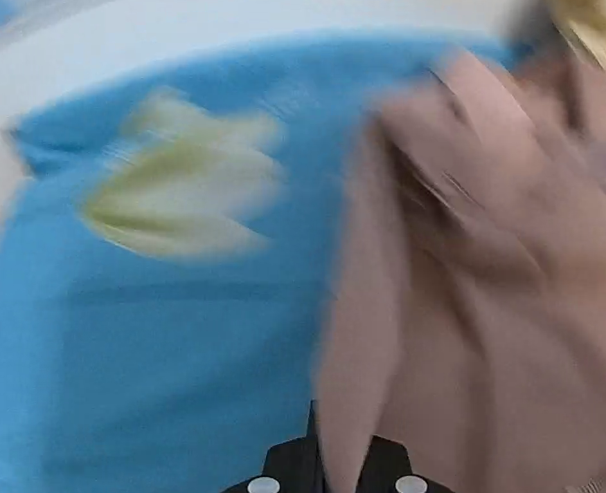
Input: Is it point column 177, row 203 or the blue flower-printed sheet at column 125, row 344 that's closer to the camera? Answer in a sentence.
Output: That's the blue flower-printed sheet at column 125, row 344.
Input: Distance between point column 181, row 426 and point column 177, row 203 please
I need it in mm. Tell me briefly.
Output: About 144 millimetres, straight-line.
Input: What depth does the camera see point column 576, row 362 at? I need it in mm. Tell me briefly.
Output: Roughly 142 millimetres.
Input: Relative to the camera, is point column 229, row 371 farther off than point column 456, row 407?
Output: yes
Input: camera-to-point column 542, row 248 minus camera-to-point column 181, row 426? I need it in mm. Answer in a sentence.
Output: Point column 542, row 248 is 23 millimetres farther back.
Input: Depth reading at point column 241, row 244? I need it in mm. Tell me briefly.
Output: Maybe 215 millimetres.
Input: Calculate the distance from point column 241, row 244 to the blue flower-printed sheet at column 125, row 344. I need it in mm. Tell me briefly.
Output: About 81 millimetres.
